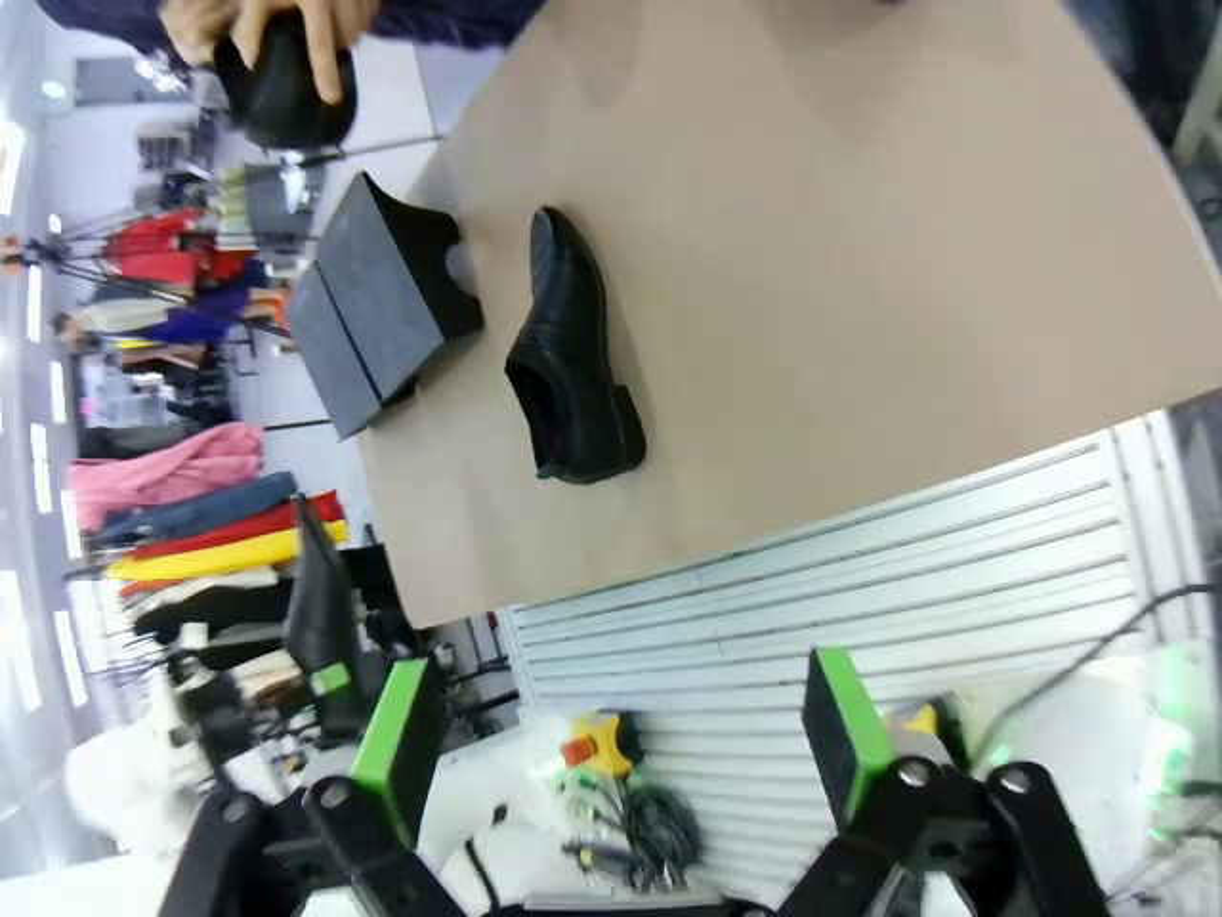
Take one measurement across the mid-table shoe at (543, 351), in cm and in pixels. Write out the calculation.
Physical size ≈ 9.4 cm
Edges: (506, 362), (606, 335)
Size in the image = √((606 - 506)² + (362 - 335)²) = 104 px
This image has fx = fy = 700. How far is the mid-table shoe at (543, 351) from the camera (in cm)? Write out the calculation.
Depth = focal length · physical size / size in the image = 700 · 9.4 / 104 = 63.3 cm
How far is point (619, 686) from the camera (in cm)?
96.3
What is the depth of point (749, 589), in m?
0.746
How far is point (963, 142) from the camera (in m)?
0.362
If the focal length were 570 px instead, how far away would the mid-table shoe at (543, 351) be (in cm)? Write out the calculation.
Depth = focal length · physical size / size in the image = 570 · 9.4 / 104 = 51.5 cm
